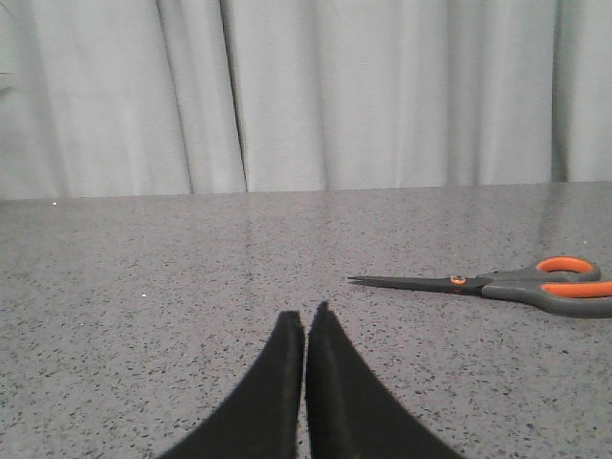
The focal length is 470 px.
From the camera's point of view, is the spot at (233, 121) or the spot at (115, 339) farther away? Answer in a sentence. The spot at (233, 121) is more distant.
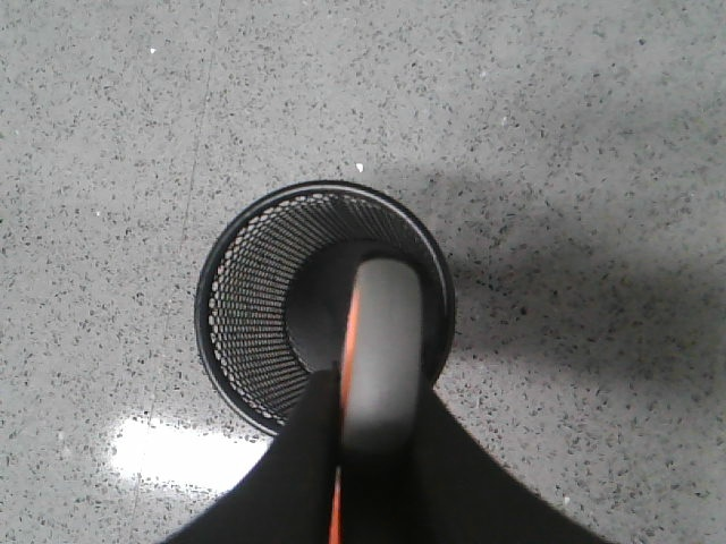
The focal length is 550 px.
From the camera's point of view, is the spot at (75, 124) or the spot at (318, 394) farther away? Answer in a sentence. The spot at (75, 124) is more distant.
